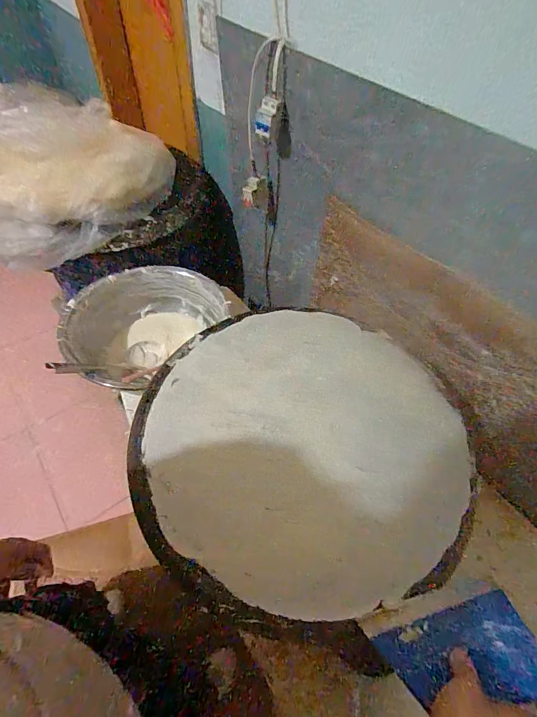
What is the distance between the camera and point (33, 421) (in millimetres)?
1607

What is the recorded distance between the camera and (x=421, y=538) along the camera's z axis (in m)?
0.465

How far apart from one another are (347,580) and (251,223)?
3.167 ft

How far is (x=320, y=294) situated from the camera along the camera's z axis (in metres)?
1.029

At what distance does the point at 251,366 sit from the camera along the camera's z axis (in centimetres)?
63.1

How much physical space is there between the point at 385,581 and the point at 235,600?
0.194 meters

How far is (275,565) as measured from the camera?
0.439 metres

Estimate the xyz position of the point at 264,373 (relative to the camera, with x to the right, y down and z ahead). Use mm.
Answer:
(-5, 29, 623)

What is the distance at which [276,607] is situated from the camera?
40.6cm

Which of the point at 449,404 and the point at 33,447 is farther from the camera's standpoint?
the point at 33,447

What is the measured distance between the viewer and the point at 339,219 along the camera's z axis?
82.1 cm

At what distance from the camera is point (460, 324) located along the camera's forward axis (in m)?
0.667

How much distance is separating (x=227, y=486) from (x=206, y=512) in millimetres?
45

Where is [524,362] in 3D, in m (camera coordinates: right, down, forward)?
(0.483, 0.009, 0.616)

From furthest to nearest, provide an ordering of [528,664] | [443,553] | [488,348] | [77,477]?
[77,477]
[488,348]
[443,553]
[528,664]

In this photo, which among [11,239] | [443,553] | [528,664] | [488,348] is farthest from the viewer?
[11,239]

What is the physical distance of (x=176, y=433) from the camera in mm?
541

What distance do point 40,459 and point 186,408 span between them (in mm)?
1231

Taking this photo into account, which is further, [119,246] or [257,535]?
[119,246]

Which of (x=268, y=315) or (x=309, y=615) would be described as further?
(x=268, y=315)

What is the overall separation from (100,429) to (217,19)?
4.862 ft

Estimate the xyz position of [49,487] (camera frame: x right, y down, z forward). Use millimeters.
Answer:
(-838, 503, 1340)

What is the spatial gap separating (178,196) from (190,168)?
107mm
